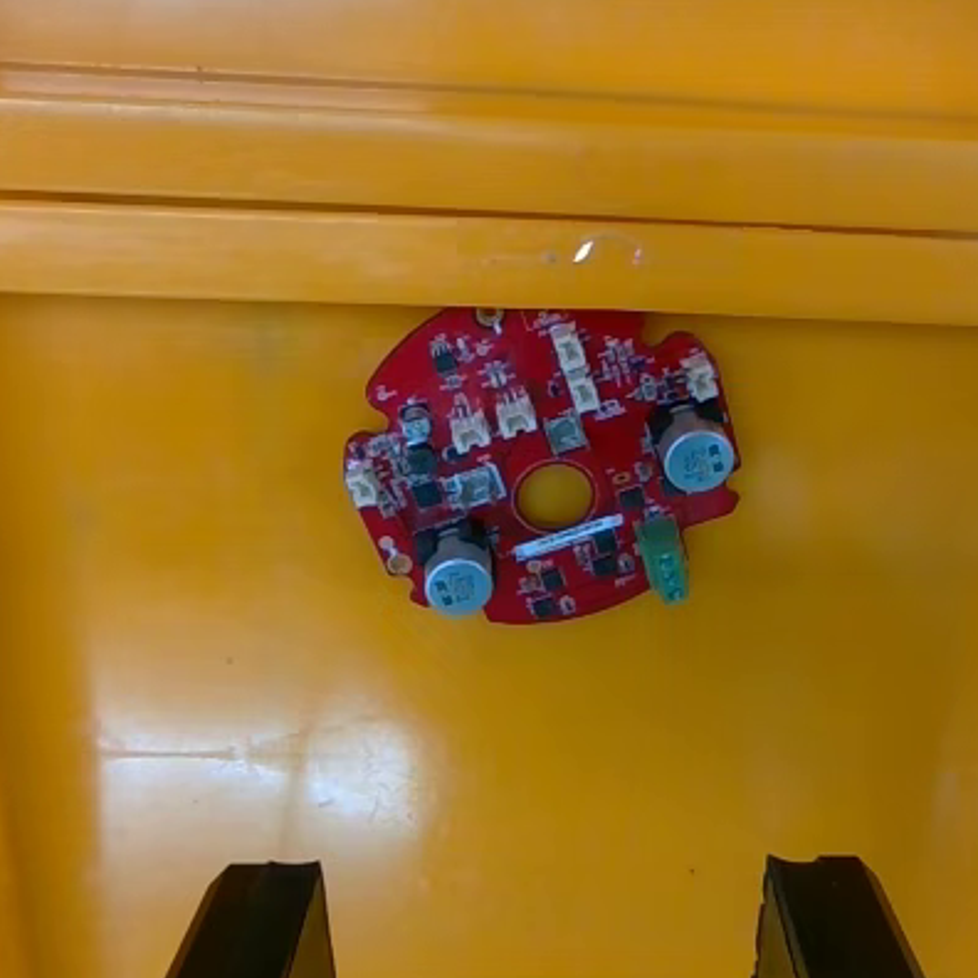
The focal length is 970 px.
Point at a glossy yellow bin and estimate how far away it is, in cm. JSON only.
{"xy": [882, 53], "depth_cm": 21.6}
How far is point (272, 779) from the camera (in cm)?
26.9
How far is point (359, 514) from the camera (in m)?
0.243
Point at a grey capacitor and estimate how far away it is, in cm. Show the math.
Pixel: (692, 453)
Edge pixels: (662, 435), (730, 476)
Apparent size = √((730 − 662)² + (476 − 435)²) = 79 px
True size ≈ 1.8 cm
Depth = focal length × true size ÷ apparent size = 970 × 1.8 ÷ 79 = 22.1 cm
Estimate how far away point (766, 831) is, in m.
0.285
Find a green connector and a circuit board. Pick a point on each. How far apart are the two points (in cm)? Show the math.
Green connector: at (660, 547), depth ≈ 23.9 cm
Circuit board: at (465, 416), depth ≈ 22.4 cm
Offset across the image ≈ 5.6 cm
Depth offset = 23.9 − 22.4 = 1.5 cm
Total distance = √(offset across the image² + depth offset²) = √(5.6² + 1.5²) = 5.8 cm
